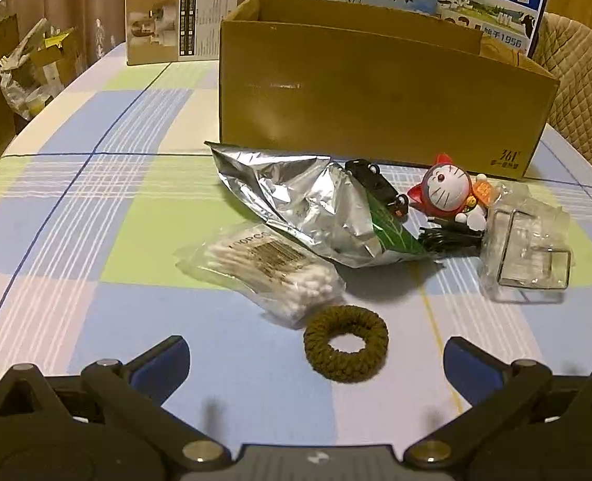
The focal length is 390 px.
Could you work out the distance between the point at (x=248, y=115) and the point at (x=109, y=332) (centimetres)? 23.2
What is the true 3D distance from the point at (x=262, y=17) to the point at (x=468, y=145) (centimetres)? 31.5
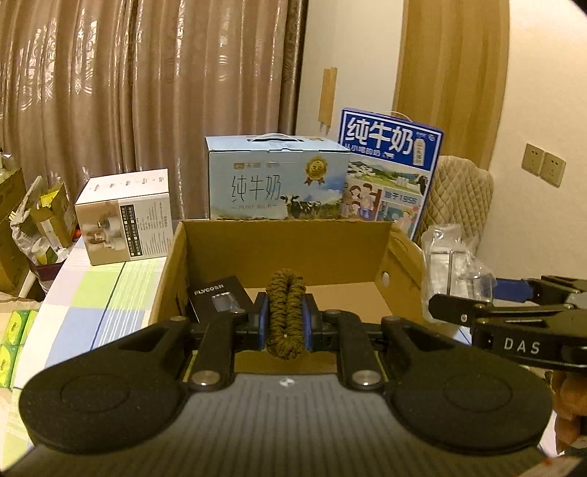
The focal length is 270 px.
Could you work out the distance between the point at (x=136, y=77) and the point at (x=176, y=257) (centimetres)? 115.7
What is the true 3D distance from the point at (x=259, y=127) to the point at (x=373, y=14) (centimetres)? 83.6
